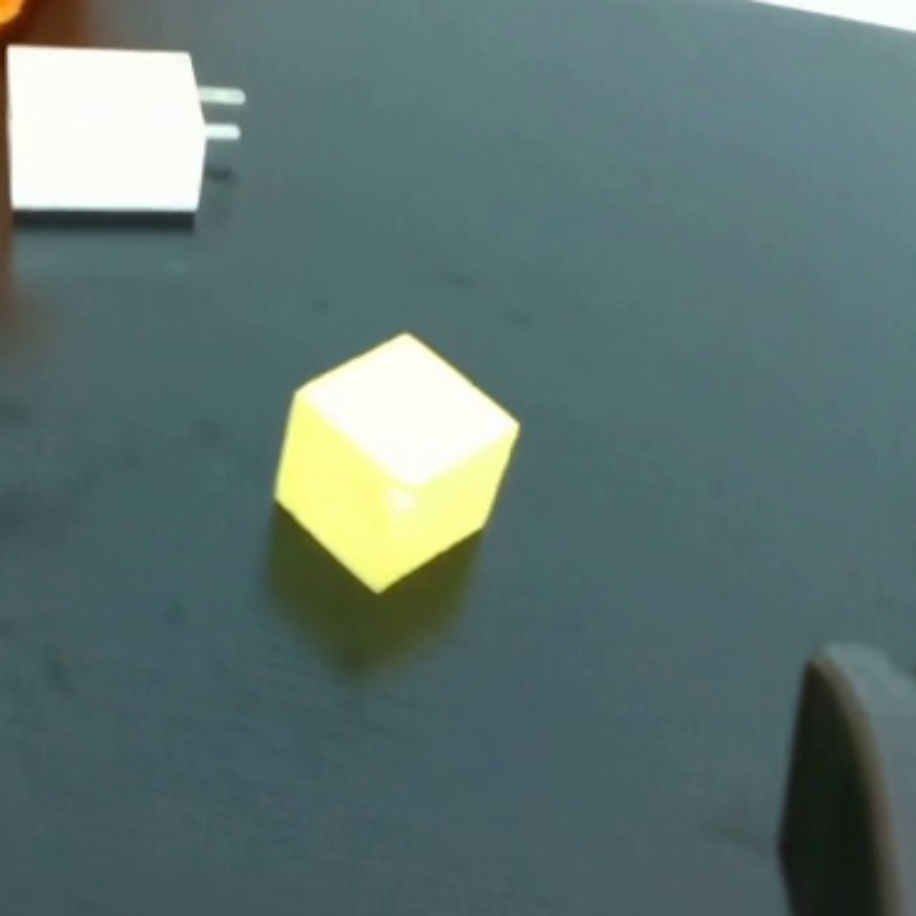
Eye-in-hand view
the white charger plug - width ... 0.047 metres
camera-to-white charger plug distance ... 0.410 metres
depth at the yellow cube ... 0.324 metres
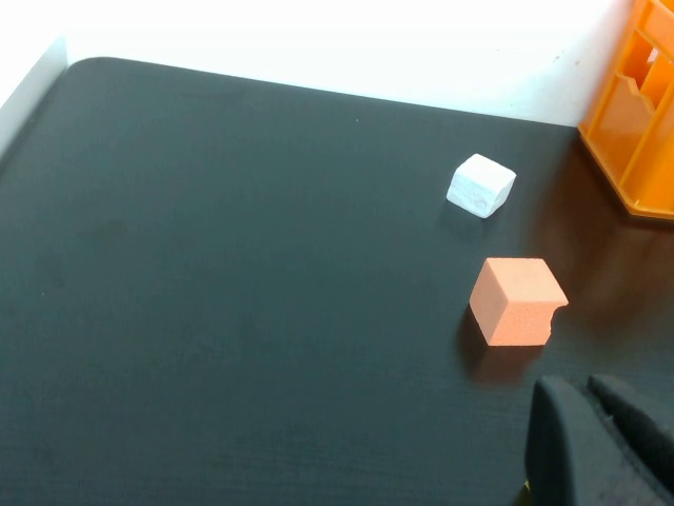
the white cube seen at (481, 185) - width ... 0.044 metres
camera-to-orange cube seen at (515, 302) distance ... 0.347 metres
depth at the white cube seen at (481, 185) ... 0.460 metres
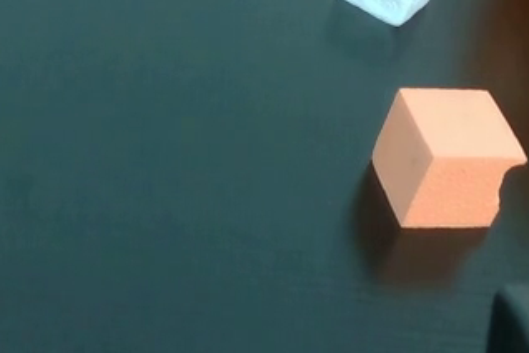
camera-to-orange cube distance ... 0.347 metres
